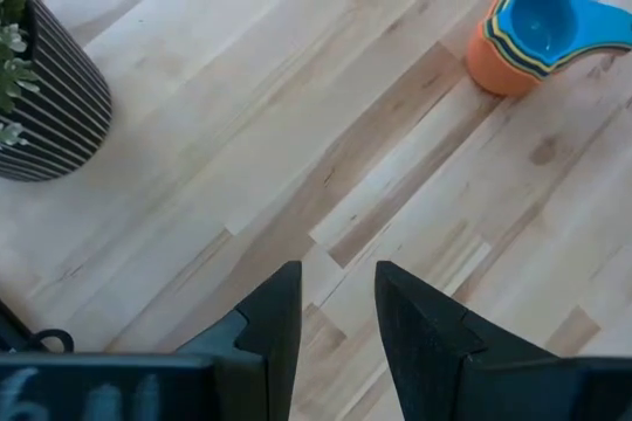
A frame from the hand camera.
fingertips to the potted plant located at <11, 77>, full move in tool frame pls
16.1 centimeters to the left, 5.5 centimeters up, 10.4 centimeters forward
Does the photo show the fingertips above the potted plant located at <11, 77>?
no
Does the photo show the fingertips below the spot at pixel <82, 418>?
no
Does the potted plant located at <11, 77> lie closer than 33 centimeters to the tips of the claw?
yes
